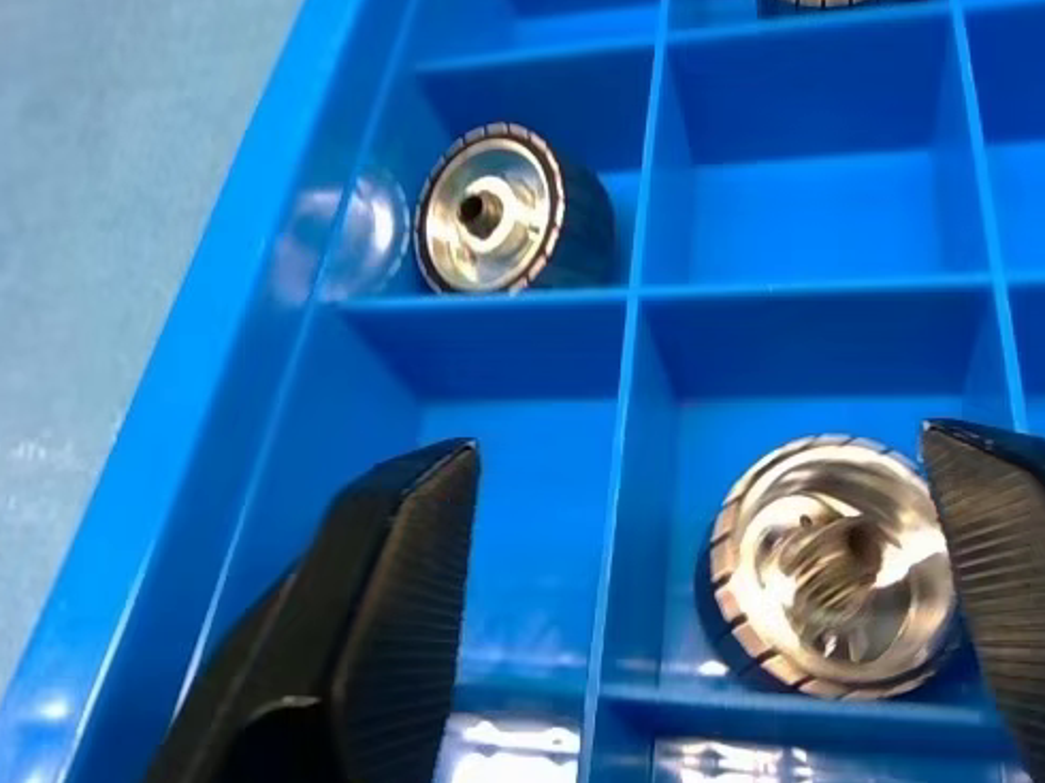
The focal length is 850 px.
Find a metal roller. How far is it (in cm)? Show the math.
Pixel: (515, 218)
Edge pixels: (419, 208), (611, 208)
Size in pixels = 611 − 419 = 192 px
Real size ≈ 3.7 cm
Depth = focal length × real size / size in pixels = 850 × 3.7 / 192 = 16.4 cm
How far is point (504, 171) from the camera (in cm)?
16.2
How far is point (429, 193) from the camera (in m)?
0.164
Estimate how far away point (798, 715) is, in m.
0.107
